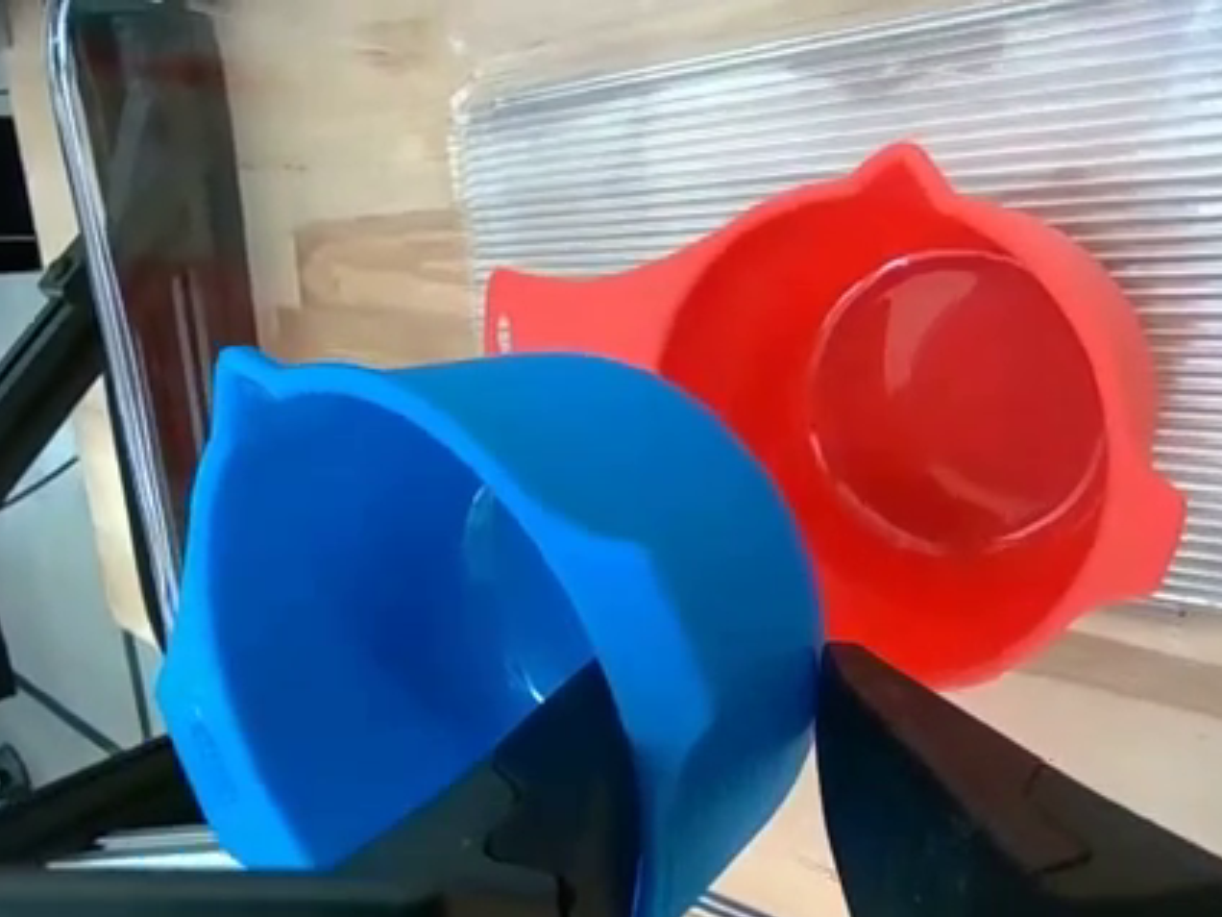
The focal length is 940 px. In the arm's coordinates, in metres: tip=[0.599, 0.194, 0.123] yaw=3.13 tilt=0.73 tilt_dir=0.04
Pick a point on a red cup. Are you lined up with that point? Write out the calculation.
Red cup: pixel (952, 379)
Going straight down, the gripper lands at: (1066, 455)
Gap right in the image ≈ -0.024 m
Gap up in the image ≈ 0.012 m
Image right, in the arm's axes = (cos(yaw), sin(yaw)) = (cos(3.13), sin(3.13)) = (-1.000, 0.012)
Image up, in the arm's axes = (-sin(yaw), cos(yaw)) = (-0.012, -1.000)
Move = gap right × image right + gap up × image up = -0.024 × (-1.000, 0.012) + 0.012 × (-0.012, -1.000) = (0.024, -0.012) m
Goal = tip + move = (0.599, 0.194) + (0.024, -0.012) = (0.623, 0.182) m
Distance to move = √(0.024² + (-0.012)²) = 0.027 m
Lined up (within 0.02 m)? 0.027 ≥ 0.02, so no
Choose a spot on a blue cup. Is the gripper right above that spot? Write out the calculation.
Blue cup: pixel (436, 581)
Going straight down, the gripper lands at: (1066, 455)
Gap right in the image ≈ -0.050 m
Gap up in the image ≈ -0.002 m
Image right, in the arm's axes = (cos(yaw), sin(yaw)) = (cos(3.13), sin(3.13)) = (-1.000, 0.012)
Image up, in the arm's axes = (-sin(yaw), cos(yaw)) = (-0.012, -1.000)
Move = gap right × image right + gap up × image up = -0.050 × (-1.000, 0.012) + (-0.002) × (-0.012, -1.000) = (0.050, 0.001) m
Goal = tip + move = (0.599, 0.194) + (0.050, 0.001) = (0.649, 0.195) m
Distance to move = √(0.050² + 0.001²) = 0.050 m
Lined up (within 0.02 m)? 0.050 ≥ 0.02, so no
